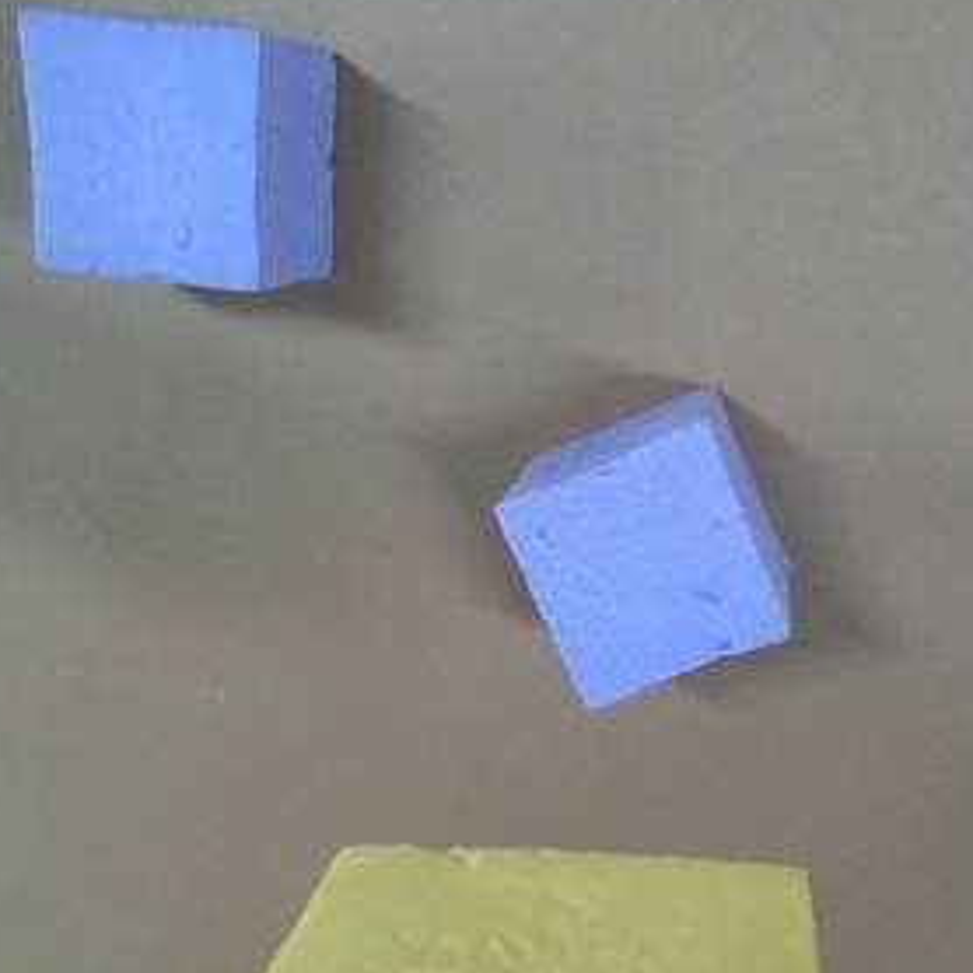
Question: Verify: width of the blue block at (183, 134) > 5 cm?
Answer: yes

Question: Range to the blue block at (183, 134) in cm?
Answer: around 32.1 cm

